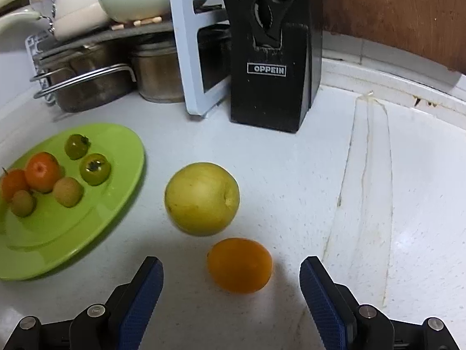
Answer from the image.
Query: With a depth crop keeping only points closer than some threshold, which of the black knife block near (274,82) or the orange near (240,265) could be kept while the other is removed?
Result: the orange
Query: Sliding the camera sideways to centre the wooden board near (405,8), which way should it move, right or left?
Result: right
